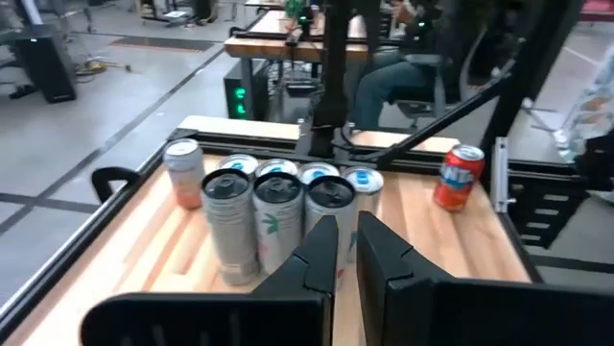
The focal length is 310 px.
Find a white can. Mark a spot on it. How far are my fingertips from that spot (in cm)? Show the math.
Where the fingertips would meet: at (337, 230), depth ≈ 11.0 cm
White can: at (182, 159), depth ≈ 53.3 cm
Ahead = object depth − fingertip depth = 53.3 − 11.0 = 42.3 cm
Right of the fingertips ≈ -22.7 cm
Down from the fingertips ≈ -4.7 cm
Distance = √(ahead² + right² + down²) = √(42.3² + (-22.7)² + (-4.7)²) = 48.2 cm
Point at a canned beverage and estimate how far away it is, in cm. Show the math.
Position in the image: (226, 185)
Edges: (209, 228), (252, 225)
Size in pixels = √((252 − 209)² + (228 − 225)²) = 43 px
Actual size ≈ 4.9 cm
Depth = focal length × actual size / size in pixels = 310 × 4.9 / 43 = 35.3 cm
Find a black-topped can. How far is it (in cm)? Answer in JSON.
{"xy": [331, 192], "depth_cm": 34.2}
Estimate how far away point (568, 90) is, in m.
3.225
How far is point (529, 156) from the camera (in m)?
2.298
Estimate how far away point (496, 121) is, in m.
0.619
